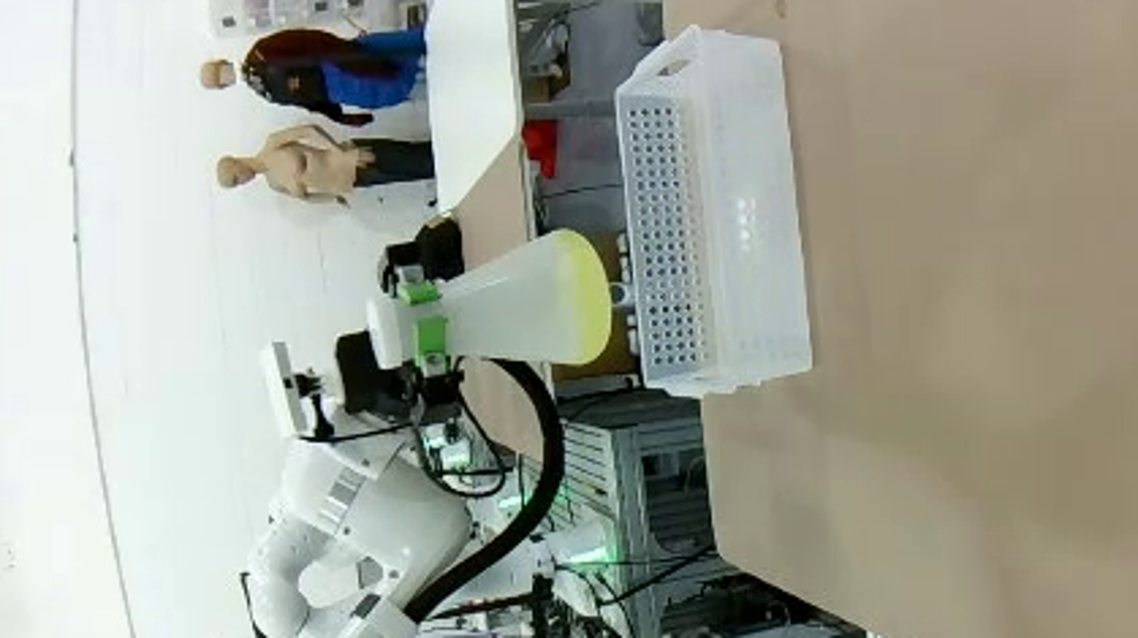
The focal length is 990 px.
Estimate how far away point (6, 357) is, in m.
3.228
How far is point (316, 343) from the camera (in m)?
3.770
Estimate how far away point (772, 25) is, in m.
0.742
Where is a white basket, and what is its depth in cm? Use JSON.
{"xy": [691, 218], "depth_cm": 92.8}
